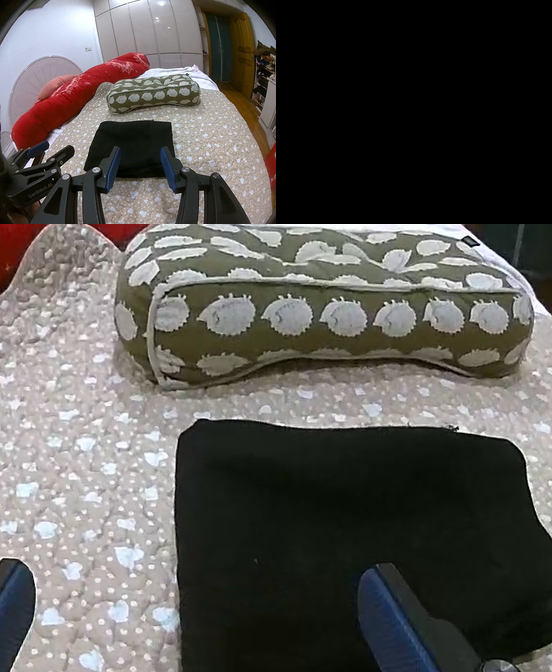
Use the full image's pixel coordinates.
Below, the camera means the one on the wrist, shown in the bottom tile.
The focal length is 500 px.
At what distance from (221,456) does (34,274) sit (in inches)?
16.41

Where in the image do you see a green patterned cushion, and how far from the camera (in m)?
[323, 305], 0.421 m

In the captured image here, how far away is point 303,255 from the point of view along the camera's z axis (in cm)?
49.4

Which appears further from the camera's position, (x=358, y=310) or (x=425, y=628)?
(x=358, y=310)

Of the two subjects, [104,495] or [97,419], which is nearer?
[104,495]

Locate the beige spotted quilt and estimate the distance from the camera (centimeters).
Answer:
(38, 499), 31.1 centimeters

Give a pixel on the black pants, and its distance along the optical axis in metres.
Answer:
[349,556], 0.240 metres

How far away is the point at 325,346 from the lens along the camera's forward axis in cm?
44.4

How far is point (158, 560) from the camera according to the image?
283 mm

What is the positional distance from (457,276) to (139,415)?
337mm

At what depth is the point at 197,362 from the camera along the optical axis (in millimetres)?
415

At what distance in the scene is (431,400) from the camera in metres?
0.448

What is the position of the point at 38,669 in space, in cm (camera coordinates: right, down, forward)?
(-11.6, 11.4, 21.5)

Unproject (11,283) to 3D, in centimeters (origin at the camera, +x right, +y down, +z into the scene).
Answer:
(-30.2, -19.4, 49.9)

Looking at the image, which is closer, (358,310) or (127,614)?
(127,614)

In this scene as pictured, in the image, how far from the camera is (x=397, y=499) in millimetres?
268

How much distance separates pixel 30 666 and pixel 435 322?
423mm

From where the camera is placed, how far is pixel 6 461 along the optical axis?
1.107ft

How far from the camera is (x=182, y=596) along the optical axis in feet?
0.715

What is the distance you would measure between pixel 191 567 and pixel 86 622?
74 millimetres
